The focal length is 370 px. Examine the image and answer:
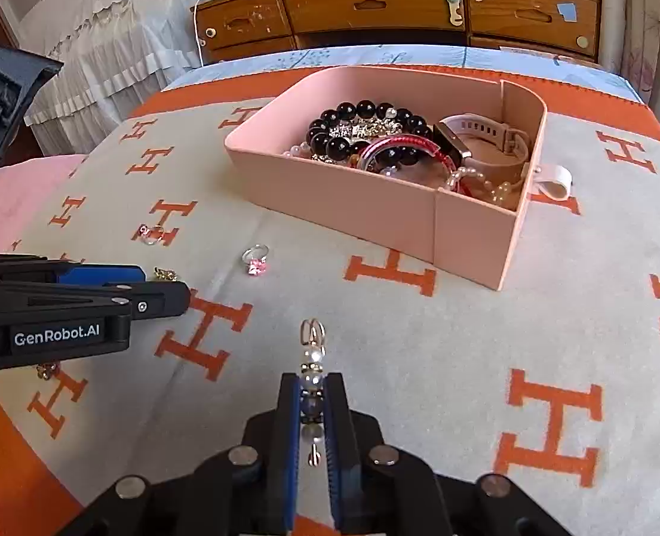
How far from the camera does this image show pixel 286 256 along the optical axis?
202mm

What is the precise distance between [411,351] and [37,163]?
4.175 ft

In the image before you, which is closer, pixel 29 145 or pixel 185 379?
pixel 185 379

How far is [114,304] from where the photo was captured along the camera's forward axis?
0.365ft

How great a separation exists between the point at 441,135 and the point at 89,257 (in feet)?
0.905

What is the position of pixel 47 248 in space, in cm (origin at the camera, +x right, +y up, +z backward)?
(-27.5, 2.4, -28.0)

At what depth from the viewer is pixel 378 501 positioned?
63mm

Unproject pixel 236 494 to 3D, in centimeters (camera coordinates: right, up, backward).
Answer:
(-1.8, -4.6, -6.2)

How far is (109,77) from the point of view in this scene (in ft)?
3.697

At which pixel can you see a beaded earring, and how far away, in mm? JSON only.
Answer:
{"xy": [312, 379], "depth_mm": 120}

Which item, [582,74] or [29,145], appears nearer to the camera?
[582,74]

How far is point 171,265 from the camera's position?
21.9cm

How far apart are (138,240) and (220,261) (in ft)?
0.282

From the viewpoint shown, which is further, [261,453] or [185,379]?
[185,379]

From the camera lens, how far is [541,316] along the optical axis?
0.487ft

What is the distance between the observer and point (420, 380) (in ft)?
0.471

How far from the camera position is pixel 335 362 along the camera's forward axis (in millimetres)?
156

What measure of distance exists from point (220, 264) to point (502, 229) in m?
0.153
